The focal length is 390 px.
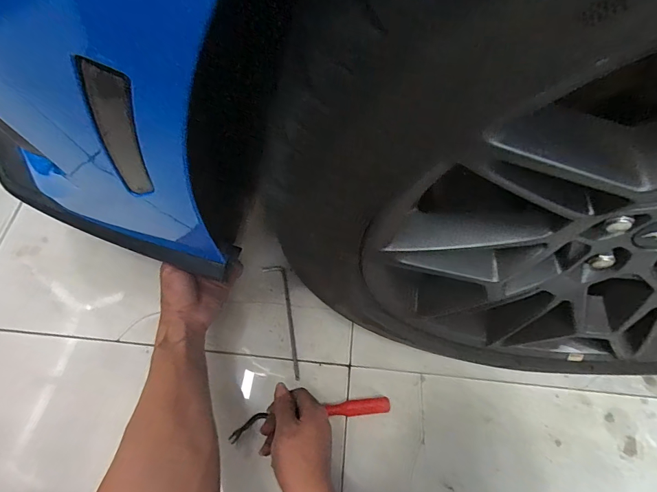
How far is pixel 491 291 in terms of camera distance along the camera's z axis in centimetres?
35.2

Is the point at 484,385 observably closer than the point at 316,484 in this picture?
No

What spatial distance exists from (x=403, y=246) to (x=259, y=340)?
337 mm

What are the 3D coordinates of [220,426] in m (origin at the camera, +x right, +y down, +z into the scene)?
(-0.142, 0.238, 0.509)

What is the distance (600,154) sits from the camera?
0.720 feet

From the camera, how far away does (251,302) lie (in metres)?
0.602

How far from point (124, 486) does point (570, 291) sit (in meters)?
0.433

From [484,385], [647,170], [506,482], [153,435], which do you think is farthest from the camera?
[484,385]

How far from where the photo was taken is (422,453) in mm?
521

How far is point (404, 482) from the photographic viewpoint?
50.5 centimetres

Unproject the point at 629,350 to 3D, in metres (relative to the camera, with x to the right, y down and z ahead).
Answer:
(0.366, 0.126, 0.468)

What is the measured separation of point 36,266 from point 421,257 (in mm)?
642

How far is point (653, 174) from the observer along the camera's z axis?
21.0 cm

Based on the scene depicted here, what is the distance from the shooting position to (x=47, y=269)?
2.107 feet

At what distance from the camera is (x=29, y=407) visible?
587 mm

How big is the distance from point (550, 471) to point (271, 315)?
1.436 ft

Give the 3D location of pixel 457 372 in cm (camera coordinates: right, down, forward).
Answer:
(18.9, 18.5, 56.7)

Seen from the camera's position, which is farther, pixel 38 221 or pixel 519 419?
pixel 38 221

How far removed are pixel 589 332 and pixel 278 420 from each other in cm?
35.4

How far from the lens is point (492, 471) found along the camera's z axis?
0.508 meters

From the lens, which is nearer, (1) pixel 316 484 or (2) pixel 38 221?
(1) pixel 316 484

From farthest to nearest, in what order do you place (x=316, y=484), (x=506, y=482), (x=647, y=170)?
1. (x=506, y=482)
2. (x=316, y=484)
3. (x=647, y=170)

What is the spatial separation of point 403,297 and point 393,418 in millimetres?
218
